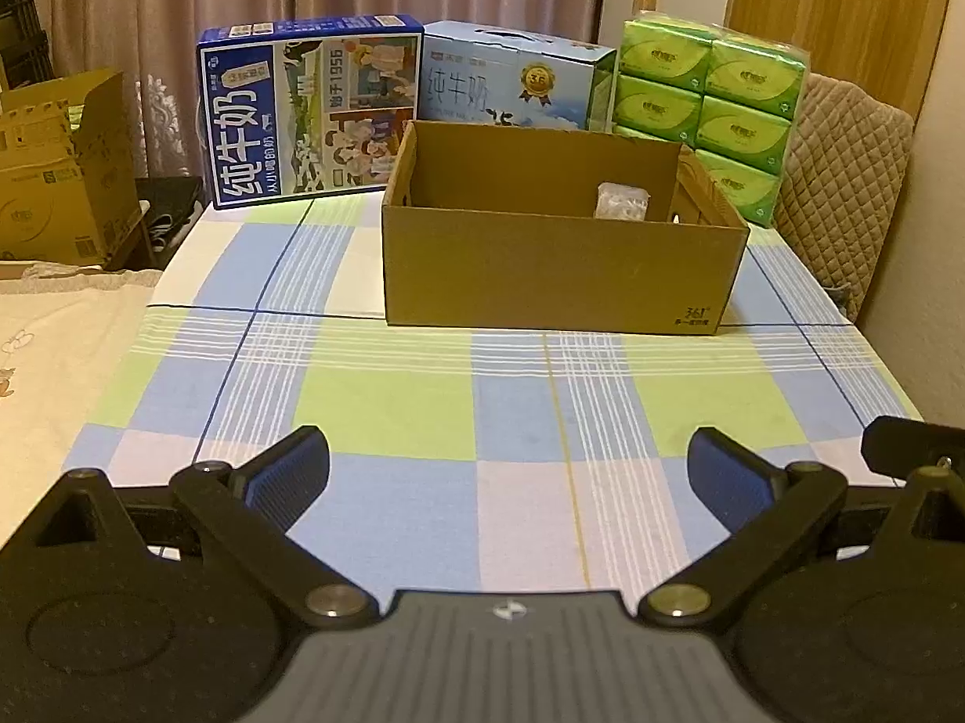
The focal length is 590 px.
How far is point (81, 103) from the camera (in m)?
0.92
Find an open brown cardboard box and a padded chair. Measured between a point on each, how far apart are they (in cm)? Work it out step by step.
Open brown cardboard box: at (554, 272), depth ~ 52.0 cm
Padded chair: at (845, 185), depth ~ 94.5 cm
Offset across the image ~ 61.2 cm
Depth offset = 94.5 - 52.0 = 42.5 cm
Total distance = sqrt(offset across the image**2 + depth offset**2) = sqrt(61.2**2 + 42.5**2) = 74.5 cm
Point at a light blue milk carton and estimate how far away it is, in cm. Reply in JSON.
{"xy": [515, 80], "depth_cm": 72.2}
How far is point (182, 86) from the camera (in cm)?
153.6
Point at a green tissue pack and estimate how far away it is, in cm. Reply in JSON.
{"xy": [711, 107], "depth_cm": 74.2}
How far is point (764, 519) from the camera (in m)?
0.07
